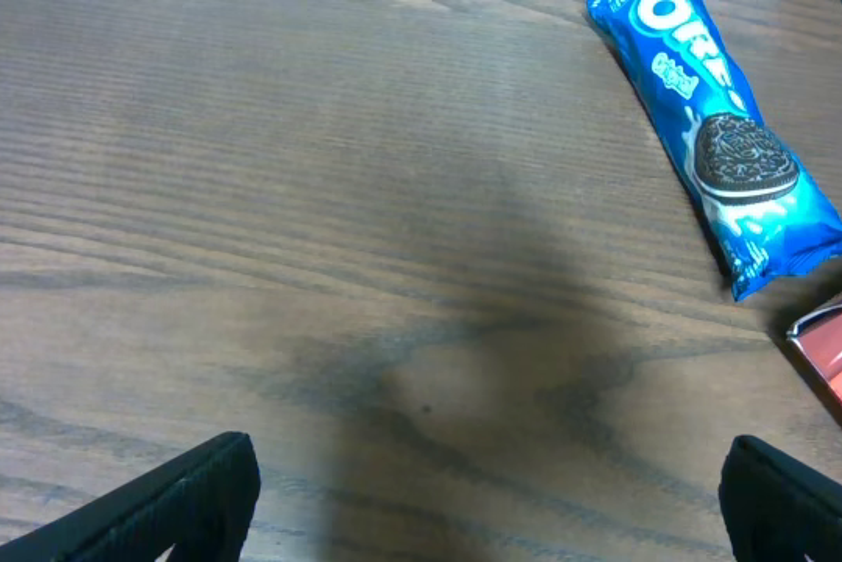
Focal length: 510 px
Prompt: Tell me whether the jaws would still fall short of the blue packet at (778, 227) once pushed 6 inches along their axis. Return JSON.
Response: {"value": false}

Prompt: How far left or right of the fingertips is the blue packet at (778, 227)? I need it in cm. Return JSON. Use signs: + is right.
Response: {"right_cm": 11.6}

